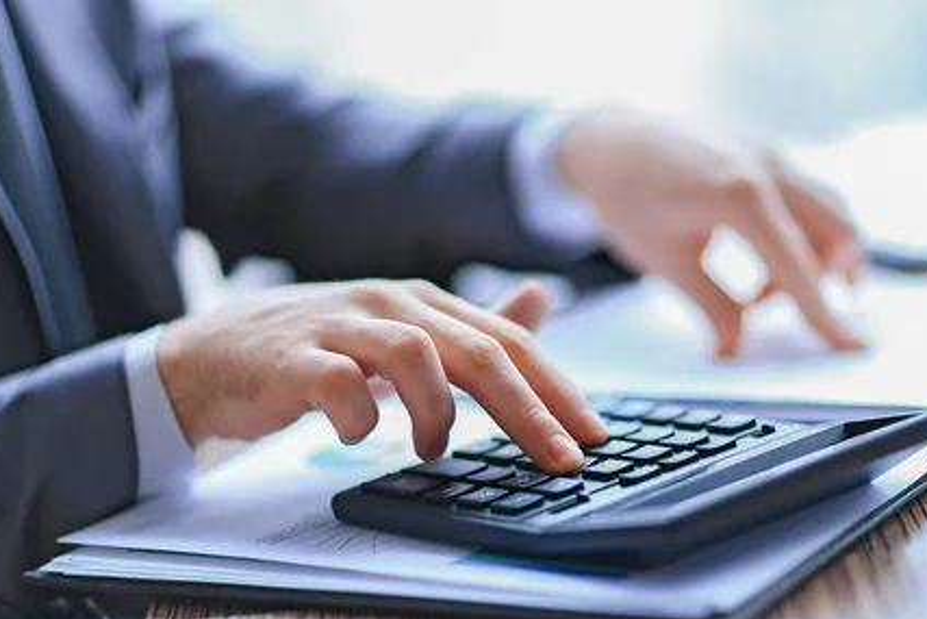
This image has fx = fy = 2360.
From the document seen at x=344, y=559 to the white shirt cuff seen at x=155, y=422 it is 145 mm.
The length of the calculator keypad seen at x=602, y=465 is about 135 mm.
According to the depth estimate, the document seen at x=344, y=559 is 689 mm from the camera.
